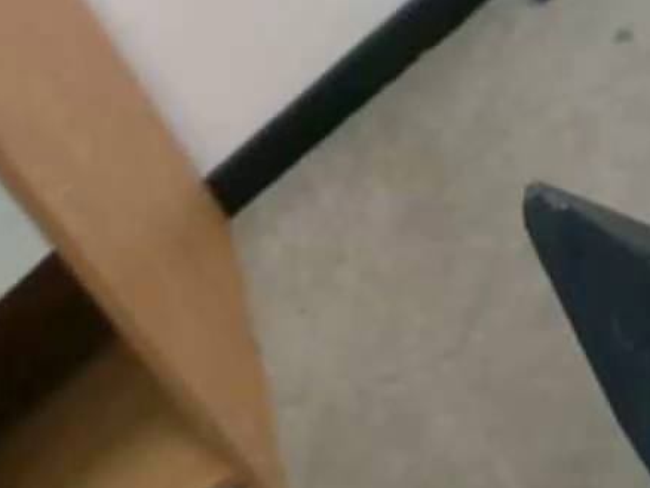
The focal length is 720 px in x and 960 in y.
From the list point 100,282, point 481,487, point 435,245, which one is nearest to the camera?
point 100,282

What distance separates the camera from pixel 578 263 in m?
0.120

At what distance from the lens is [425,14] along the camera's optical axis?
2.855 feet

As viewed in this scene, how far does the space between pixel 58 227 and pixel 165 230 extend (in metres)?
0.197

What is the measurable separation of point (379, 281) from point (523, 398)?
0.562 ft

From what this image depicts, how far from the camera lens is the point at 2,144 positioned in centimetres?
40.9

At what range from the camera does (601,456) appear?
1.815ft

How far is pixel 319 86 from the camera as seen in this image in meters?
0.873

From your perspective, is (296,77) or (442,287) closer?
(442,287)

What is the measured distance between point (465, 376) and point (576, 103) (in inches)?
9.18

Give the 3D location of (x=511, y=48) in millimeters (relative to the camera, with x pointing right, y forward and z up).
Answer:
(192, 801, 157)

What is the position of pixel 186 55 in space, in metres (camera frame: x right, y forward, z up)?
(-0.158, 0.805, 0.162)

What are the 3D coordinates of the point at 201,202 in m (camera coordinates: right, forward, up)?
(-0.138, 0.799, 0.035)

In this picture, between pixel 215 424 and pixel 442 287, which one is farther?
pixel 442 287

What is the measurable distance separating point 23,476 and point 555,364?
48.2 cm

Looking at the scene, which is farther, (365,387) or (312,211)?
(312,211)

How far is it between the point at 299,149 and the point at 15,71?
45.8cm

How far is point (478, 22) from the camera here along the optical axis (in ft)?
2.783

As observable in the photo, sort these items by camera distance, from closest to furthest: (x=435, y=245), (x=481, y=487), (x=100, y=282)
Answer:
(x=100, y=282)
(x=481, y=487)
(x=435, y=245)

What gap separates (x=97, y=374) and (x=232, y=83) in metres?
0.301

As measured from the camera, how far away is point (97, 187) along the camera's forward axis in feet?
1.705

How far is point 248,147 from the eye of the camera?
2.878ft

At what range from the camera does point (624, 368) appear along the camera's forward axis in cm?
11.0
